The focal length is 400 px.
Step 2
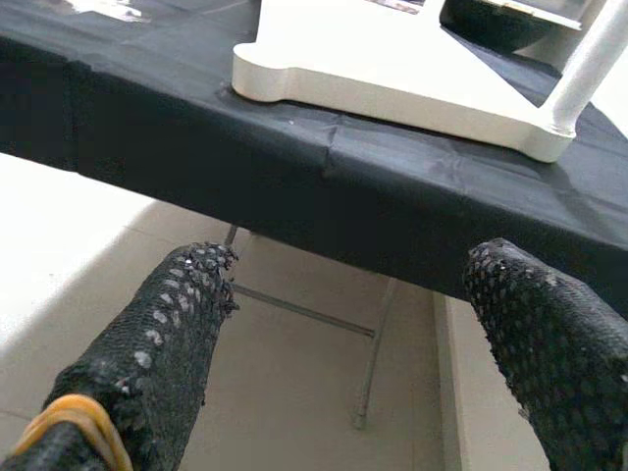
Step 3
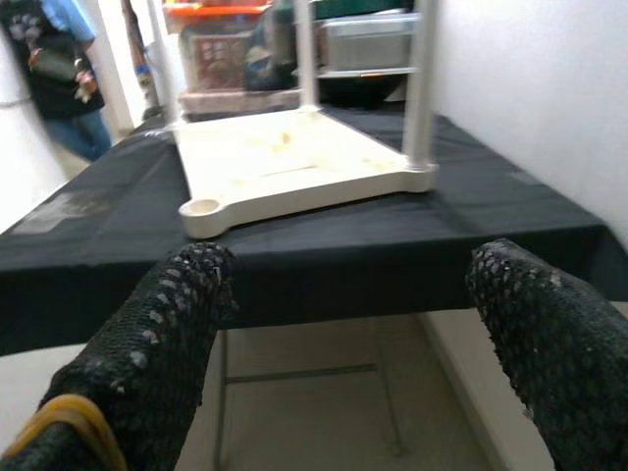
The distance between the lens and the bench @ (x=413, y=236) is 19 inches.
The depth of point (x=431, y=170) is 23 inches.
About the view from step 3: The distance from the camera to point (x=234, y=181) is 24 inches.
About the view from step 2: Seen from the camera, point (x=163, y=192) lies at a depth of 15 inches.
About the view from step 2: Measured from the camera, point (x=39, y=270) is 41 inches away.
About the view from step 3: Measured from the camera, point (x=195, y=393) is 3 inches away.
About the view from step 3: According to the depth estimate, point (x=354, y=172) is 25 inches from the camera.
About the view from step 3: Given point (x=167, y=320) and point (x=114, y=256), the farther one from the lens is point (x=114, y=256).
